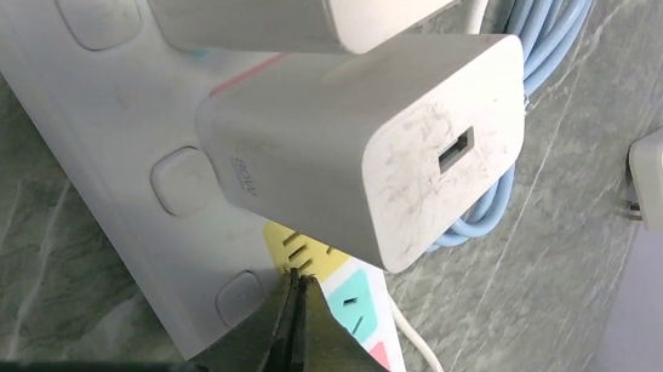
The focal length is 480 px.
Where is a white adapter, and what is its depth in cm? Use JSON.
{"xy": [366, 152], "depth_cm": 7.8}
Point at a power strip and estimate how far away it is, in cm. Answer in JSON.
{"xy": [110, 97], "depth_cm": 10.4}
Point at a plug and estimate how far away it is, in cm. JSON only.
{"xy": [661, 158], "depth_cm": 47.8}
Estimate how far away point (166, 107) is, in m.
0.111
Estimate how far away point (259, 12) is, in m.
0.077
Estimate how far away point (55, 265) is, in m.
0.130
